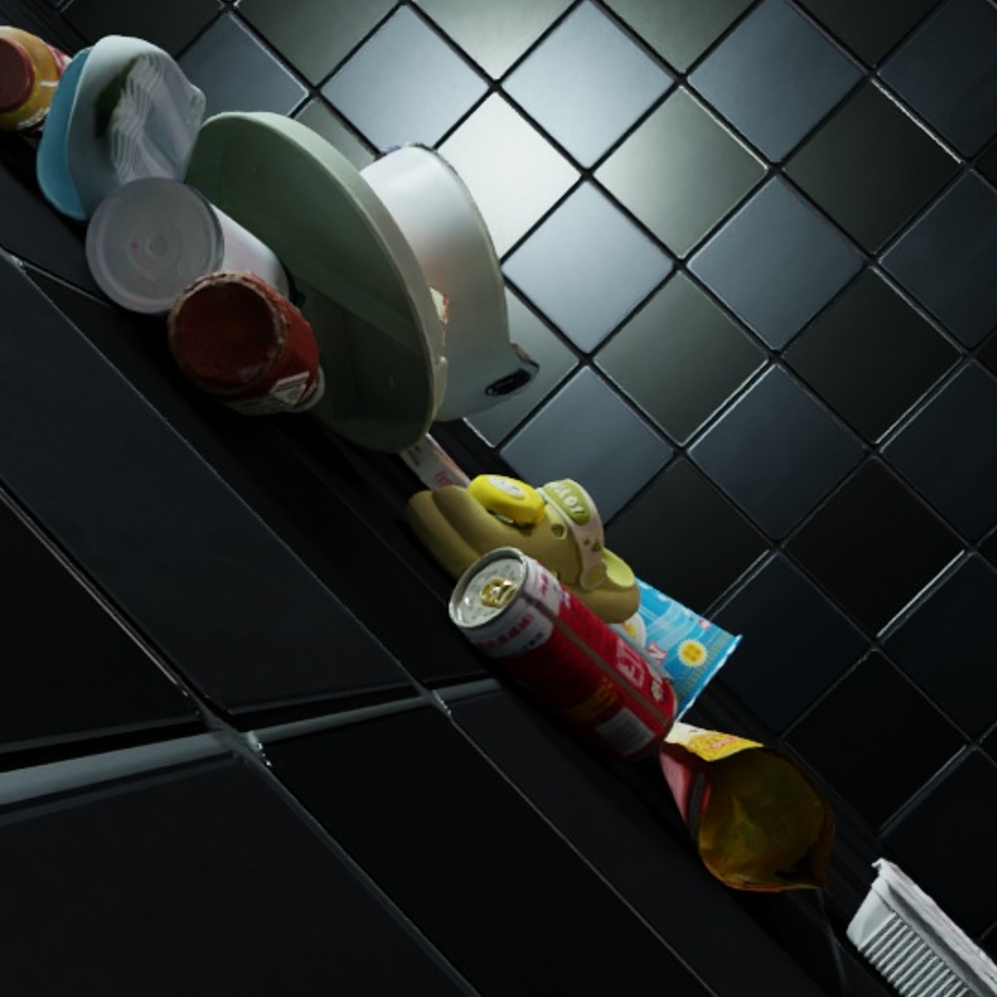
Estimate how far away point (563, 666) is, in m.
0.85
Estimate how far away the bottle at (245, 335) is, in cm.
85.3
